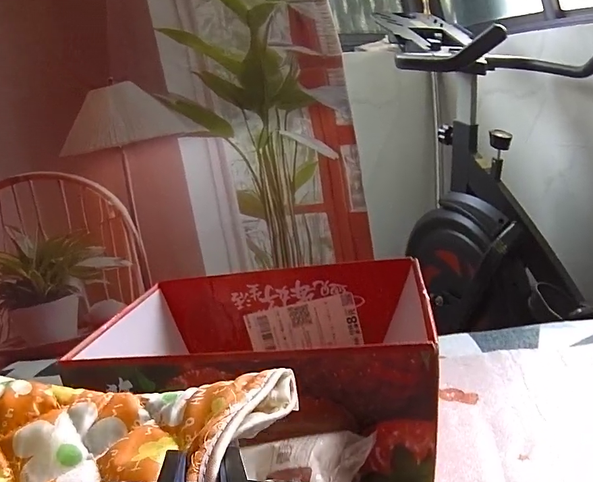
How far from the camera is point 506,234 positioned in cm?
105.7

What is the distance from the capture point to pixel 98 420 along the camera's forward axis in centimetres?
19.6

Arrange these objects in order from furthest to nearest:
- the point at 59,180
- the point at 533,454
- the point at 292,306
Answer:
the point at 59,180 → the point at 292,306 → the point at 533,454

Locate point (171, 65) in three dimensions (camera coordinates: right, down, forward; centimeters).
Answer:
(-22.7, -35.1, 92.5)

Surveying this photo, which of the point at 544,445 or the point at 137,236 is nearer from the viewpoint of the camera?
the point at 544,445

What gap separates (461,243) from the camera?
1.22 meters

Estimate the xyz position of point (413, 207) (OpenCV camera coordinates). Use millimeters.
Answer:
(371, -113, 1567)

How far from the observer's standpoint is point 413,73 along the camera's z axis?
1525 mm

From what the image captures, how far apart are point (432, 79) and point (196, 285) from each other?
4.123 feet

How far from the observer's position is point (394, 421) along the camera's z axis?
339mm

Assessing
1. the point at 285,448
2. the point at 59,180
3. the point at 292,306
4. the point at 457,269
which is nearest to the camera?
the point at 285,448

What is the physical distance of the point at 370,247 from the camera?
3.764ft

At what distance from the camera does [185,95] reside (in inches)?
37.20

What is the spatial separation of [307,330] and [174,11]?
2.307 ft

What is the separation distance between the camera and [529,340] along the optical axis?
598 millimetres

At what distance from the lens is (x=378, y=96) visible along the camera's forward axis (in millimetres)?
1481

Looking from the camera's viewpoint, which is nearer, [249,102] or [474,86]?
[249,102]

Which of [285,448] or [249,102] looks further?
[249,102]

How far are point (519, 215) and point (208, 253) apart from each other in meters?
0.68

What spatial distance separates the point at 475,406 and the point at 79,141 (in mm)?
791

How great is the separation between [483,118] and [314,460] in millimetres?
1372

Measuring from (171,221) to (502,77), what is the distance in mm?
1003

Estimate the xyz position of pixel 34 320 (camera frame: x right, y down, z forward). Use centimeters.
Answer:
(-50.5, 14.3, 87.4)
